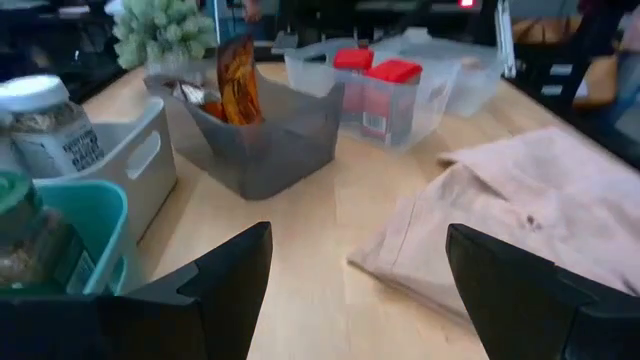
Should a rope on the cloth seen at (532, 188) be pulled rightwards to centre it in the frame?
No
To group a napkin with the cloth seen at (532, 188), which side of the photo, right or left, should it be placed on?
Right
